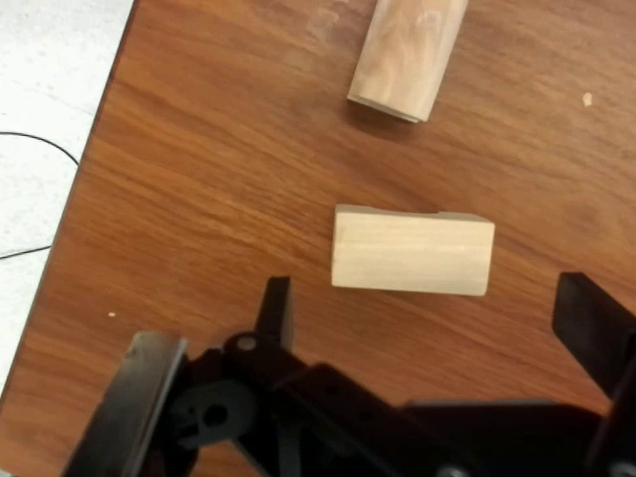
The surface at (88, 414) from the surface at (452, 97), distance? around 220 mm
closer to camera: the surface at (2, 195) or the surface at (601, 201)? the surface at (601, 201)
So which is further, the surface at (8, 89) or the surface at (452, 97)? the surface at (8, 89)
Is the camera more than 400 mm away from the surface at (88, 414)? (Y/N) N
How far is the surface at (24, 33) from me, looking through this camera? around 993 mm
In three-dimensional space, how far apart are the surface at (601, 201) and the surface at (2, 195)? around 1185 mm
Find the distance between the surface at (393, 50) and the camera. around 172 mm
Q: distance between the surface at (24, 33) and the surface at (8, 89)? around 118 mm
